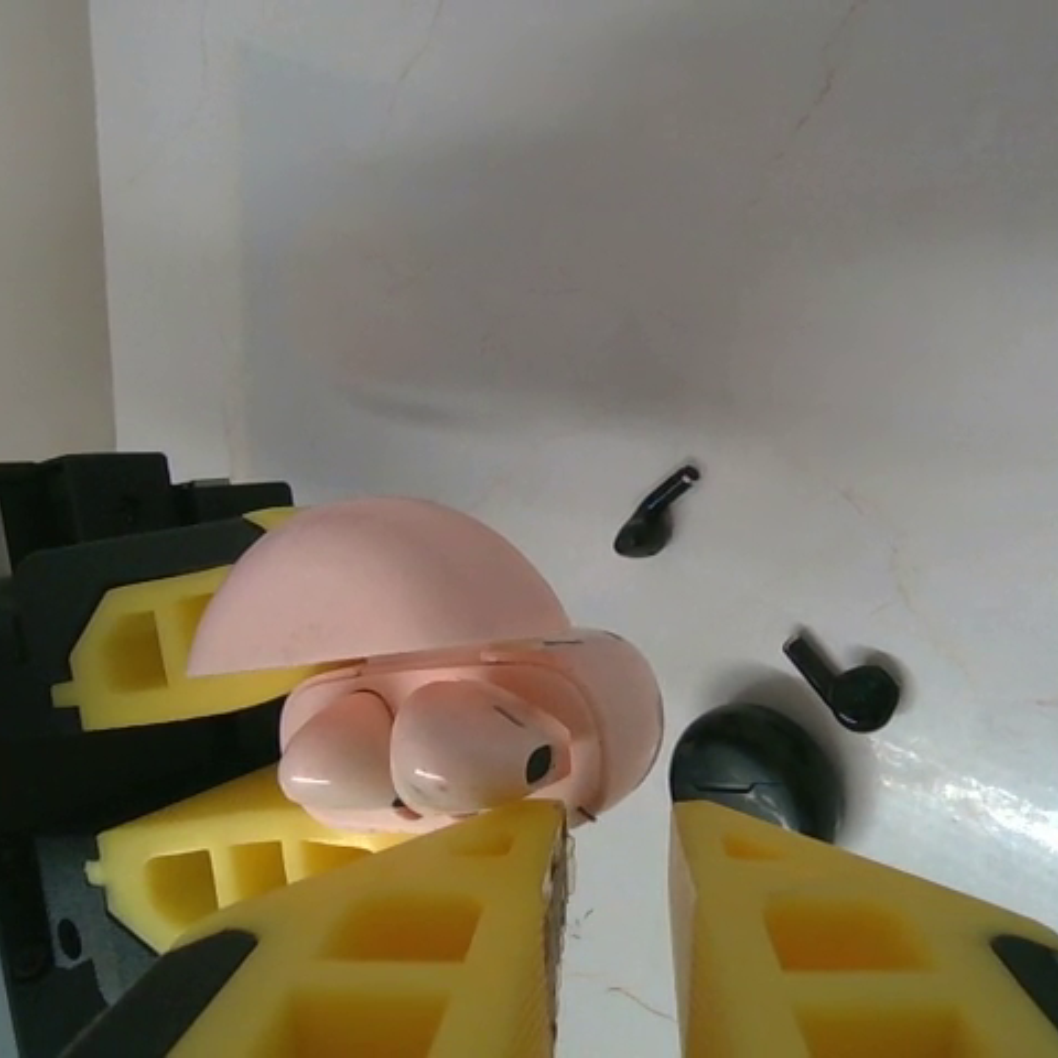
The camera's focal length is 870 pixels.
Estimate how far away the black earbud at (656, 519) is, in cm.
25.6
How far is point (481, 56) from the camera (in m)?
0.289
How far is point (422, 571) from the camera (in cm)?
9.2
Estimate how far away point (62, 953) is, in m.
0.133
